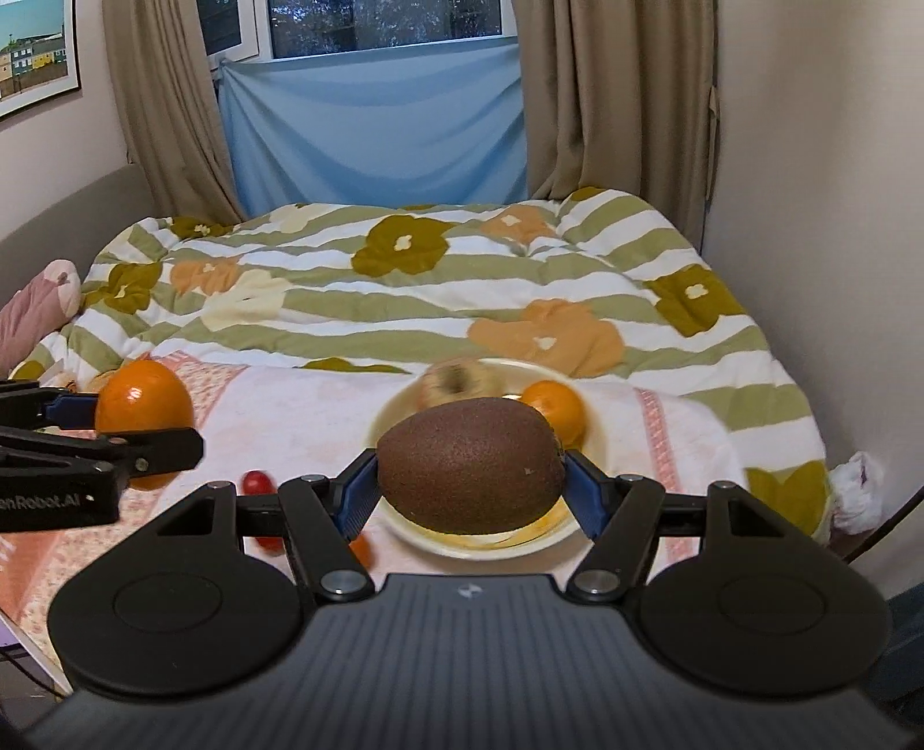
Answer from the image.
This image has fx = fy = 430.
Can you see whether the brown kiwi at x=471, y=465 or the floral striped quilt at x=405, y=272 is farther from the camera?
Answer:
the floral striped quilt
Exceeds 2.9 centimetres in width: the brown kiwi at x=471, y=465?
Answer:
yes
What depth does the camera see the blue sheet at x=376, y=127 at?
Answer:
136.8 centimetres
